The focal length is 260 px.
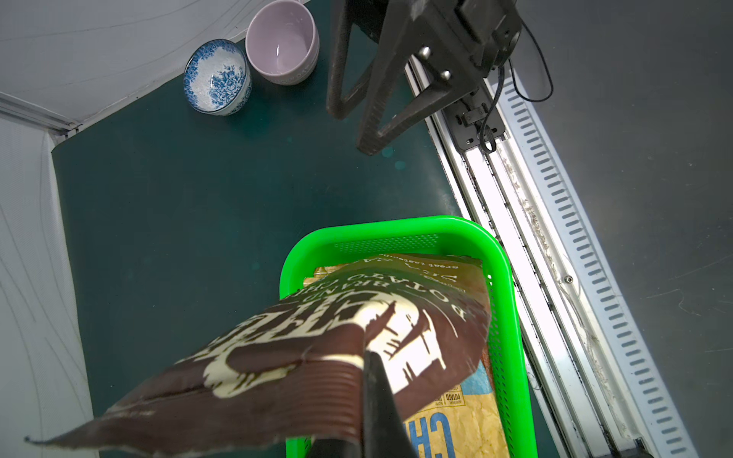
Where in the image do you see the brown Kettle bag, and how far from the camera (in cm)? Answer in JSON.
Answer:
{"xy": [301, 369], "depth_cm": 7.7}

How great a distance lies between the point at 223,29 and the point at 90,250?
462 millimetres

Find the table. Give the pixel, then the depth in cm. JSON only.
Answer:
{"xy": [198, 198], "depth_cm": 45.1}

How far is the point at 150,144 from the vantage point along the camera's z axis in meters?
0.48

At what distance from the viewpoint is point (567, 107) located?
1.189 feet

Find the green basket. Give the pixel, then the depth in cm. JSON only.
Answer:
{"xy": [396, 225], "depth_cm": 30.0}

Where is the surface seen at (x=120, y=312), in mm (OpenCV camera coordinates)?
(-432, 150, 457)

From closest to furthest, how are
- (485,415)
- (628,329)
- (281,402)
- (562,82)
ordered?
(281,402), (485,415), (628,329), (562,82)

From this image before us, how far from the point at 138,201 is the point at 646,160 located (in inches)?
31.56

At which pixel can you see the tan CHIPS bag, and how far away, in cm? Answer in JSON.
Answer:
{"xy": [457, 428], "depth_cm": 28.5}

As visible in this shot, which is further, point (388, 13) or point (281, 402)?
point (388, 13)

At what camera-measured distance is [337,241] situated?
31.5cm

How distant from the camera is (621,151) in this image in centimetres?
34.7

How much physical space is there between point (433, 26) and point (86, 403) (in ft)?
2.38

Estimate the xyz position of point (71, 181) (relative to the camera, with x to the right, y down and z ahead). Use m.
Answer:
(-0.566, -0.075, 0.498)

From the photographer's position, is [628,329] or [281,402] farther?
[628,329]

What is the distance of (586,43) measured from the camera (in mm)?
365

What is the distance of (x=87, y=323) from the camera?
0.47 m

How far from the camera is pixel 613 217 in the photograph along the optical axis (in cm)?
34.3

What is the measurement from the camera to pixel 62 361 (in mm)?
448

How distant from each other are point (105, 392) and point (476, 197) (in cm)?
69.5
